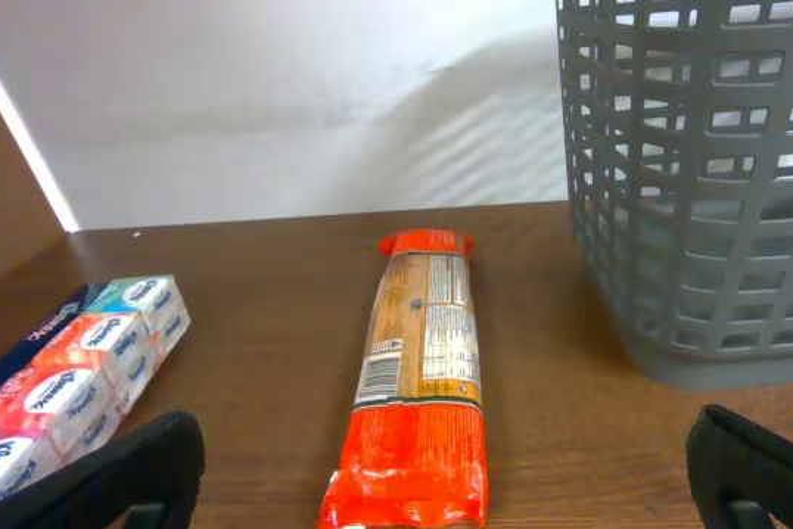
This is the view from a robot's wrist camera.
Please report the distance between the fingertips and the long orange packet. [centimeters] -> 17.2 centimeters
